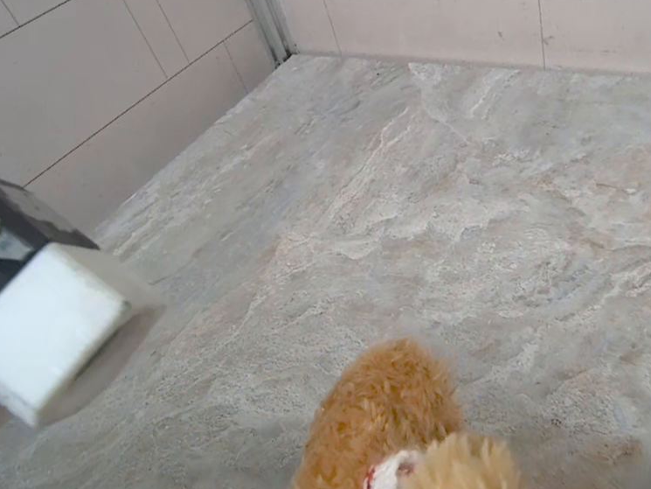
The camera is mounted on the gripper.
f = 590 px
Operator: Which is nearer to the camera, would you say: the point at (x=461, y=169) or the point at (x=443, y=406)?
Robot: the point at (x=443, y=406)
Operator: From the camera, how far is the point at (x=522, y=88), in centimetres?
Robot: 60.8 centimetres
Operator: Which lies at a shorter distance from the camera: the point at (x=390, y=31) or the point at (x=329, y=278)?
Robot: the point at (x=329, y=278)
Operator: Depth estimate for the point at (x=587, y=436), please. I need it in centimetres.
Robot: 33.1 centimetres
Operator: Let me know whether the point at (x=644, y=119) is farther from the camera than 30 centimetres. Answer yes or no.
Robot: yes
